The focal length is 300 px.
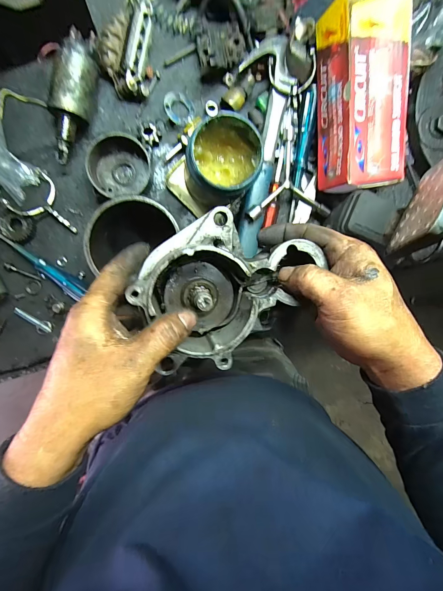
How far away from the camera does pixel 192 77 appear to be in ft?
1.405

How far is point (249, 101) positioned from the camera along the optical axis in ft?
1.469

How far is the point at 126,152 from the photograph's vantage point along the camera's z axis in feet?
1.381

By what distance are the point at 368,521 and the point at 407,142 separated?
19.36 inches

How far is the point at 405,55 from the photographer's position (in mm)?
349

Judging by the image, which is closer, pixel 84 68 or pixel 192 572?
pixel 192 572

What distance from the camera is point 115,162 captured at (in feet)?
1.389

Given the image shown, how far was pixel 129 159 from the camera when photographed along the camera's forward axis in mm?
423

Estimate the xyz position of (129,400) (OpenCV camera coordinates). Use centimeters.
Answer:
(-6.2, 7.1, 20.4)

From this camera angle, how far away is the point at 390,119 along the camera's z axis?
368 mm

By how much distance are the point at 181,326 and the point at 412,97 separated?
0.489 m

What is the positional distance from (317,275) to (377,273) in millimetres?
42

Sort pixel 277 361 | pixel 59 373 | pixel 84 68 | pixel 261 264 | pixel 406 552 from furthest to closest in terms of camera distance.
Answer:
1. pixel 277 361
2. pixel 84 68
3. pixel 261 264
4. pixel 59 373
5. pixel 406 552

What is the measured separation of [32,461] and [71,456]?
0.072 ft

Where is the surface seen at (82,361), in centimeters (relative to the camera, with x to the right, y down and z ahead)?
(-9.2, 4.3, 19.9)

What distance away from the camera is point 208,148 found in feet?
1.291

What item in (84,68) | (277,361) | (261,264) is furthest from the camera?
(277,361)

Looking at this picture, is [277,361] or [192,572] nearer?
[192,572]

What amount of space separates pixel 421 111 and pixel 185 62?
343 millimetres

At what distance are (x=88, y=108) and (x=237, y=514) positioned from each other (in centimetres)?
46.2

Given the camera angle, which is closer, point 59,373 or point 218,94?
point 59,373

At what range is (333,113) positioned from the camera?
0.381 metres

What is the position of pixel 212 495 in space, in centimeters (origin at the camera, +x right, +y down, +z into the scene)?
(-0.6, 12.8, 19.2)
